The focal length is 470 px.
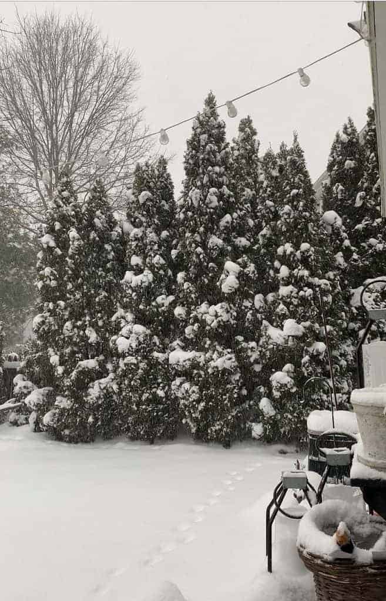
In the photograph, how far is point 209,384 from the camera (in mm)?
6613

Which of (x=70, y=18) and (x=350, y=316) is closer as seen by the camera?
(x=350, y=316)

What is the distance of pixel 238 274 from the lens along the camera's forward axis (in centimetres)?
678

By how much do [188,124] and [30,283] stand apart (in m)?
5.78

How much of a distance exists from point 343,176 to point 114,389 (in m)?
4.85

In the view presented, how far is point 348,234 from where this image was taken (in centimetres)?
723

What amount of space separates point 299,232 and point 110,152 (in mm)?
7715

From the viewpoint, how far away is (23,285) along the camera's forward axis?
476 inches

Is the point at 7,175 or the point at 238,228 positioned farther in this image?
the point at 7,175

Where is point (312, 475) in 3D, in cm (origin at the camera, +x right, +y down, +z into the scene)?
(76, 111, 300)

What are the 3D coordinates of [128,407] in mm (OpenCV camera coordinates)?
(-948, 1564, 6938)

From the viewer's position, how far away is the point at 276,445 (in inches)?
254

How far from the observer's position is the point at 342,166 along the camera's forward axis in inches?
294

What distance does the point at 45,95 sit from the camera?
1227cm

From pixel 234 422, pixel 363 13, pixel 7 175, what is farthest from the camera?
pixel 7 175

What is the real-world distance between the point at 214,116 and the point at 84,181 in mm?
6175

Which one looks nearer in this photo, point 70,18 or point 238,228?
point 238,228

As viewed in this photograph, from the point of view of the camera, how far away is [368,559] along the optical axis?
1.68 m

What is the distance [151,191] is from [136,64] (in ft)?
25.1

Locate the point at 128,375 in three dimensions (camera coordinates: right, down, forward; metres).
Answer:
(-0.94, 1.10, 6.96)

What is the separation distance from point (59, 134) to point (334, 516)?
40.8 ft

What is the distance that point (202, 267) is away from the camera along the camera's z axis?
7.01 m

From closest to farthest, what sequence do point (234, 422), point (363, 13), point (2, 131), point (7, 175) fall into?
point (363, 13), point (234, 422), point (2, 131), point (7, 175)
